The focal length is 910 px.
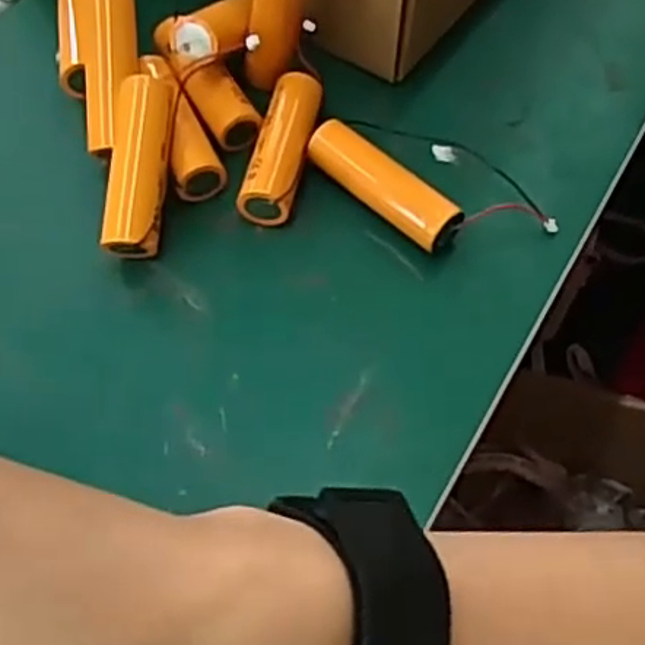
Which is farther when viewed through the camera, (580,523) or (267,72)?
(580,523)

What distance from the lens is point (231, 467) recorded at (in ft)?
1.072

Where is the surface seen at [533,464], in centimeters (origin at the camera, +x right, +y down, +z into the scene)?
(20.3, 13.6, 87.3)

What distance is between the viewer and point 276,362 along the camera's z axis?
34.9 centimetres

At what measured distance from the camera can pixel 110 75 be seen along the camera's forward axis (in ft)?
1.257

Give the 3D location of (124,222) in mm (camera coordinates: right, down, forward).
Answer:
(-77, -39, 355)

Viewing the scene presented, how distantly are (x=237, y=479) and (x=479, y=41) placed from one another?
26.2 centimetres

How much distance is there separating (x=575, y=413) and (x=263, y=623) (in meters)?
0.802

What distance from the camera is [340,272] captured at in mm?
372

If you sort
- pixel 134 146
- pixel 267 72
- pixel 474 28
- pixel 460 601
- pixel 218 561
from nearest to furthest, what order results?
pixel 218 561 < pixel 460 601 < pixel 134 146 < pixel 267 72 < pixel 474 28

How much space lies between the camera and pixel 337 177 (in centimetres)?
38.3

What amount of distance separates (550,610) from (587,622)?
10 mm

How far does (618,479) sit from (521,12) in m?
0.598

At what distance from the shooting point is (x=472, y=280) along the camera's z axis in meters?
0.372

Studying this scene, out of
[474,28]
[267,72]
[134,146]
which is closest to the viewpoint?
[134,146]

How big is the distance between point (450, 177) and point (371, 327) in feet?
0.280

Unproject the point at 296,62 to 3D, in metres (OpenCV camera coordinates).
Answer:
(-0.012, -0.117, 0.402)

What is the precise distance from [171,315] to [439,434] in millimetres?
114

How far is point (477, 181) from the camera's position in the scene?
39.7 centimetres

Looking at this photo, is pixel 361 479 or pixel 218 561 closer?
pixel 218 561

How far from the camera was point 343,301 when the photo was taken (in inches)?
14.35

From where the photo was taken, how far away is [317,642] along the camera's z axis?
187 millimetres
